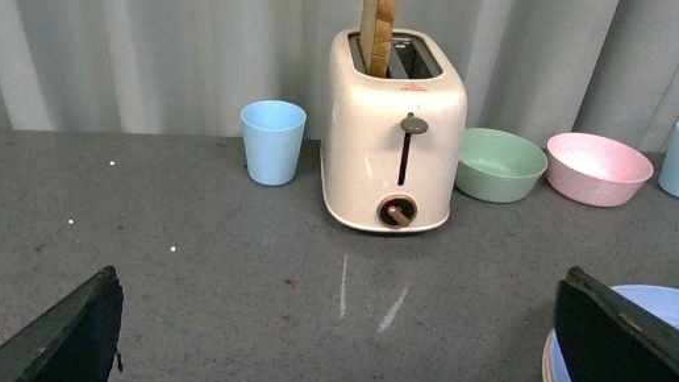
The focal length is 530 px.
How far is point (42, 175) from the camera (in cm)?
64.5
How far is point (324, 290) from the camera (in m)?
0.49
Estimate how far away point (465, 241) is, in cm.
55.7
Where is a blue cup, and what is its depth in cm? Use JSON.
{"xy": [273, 123], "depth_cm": 65.0}
